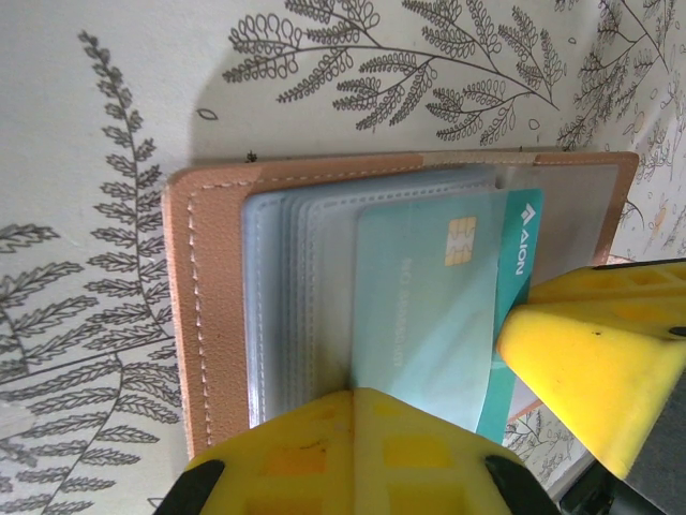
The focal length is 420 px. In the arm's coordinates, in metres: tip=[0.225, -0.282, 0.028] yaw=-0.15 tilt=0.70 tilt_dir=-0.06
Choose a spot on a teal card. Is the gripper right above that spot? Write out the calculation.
Teal card: at (429, 311)
Going straight down, the gripper lands at: (316, 379)
Error right in the image: about 0.021 m
Error up in the image: about 0.018 m
Image right, in the arm's axes = (cos(yaw), sin(yaw)) = (cos(-0.15), sin(-0.15)) = (0.989, -0.149)
Image up, in the arm's axes = (-sin(yaw), cos(yaw)) = (0.149, 0.989)
Move = error right * image right + error up * image up = 0.021 * (0.989, -0.149) + 0.018 * (0.149, 0.989) = (0.023, 0.015) m
Goal = tip + move = (0.225, -0.282) + (0.023, 0.015) = (0.248, -0.267) m
Length of the move = sqrt(0.023^2 + 0.015^2) = 0.027 m
Lined up (within 0.02 m)? 0.027 >= 0.02, so no
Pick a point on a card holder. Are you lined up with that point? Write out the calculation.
Card holder: at (214, 322)
Going straight down, the gripper lands at: (316, 379)
Error right in the image: about -0.026 m
Error up in the image: about 0.029 m
Image right, in the arm's axes = (cos(yaw), sin(yaw)) = (cos(-0.15), sin(-0.15)) = (0.989, -0.149)
Image up, in the arm's axes = (-sin(yaw), cos(yaw)) = (0.149, 0.989)
Move = error right * image right + error up * image up = -0.026 * (0.989, -0.149) + 0.029 * (0.149, 0.989) = (-0.021, 0.033) m
Goal = tip + move = (0.225, -0.282) + (-0.021, 0.033) = (0.204, -0.249) m
Length of the move = sqrt((-0.021)^2 + 0.033^2) = 0.039 m
Lined up (within 0.02 m)? 0.039 >= 0.02, so no
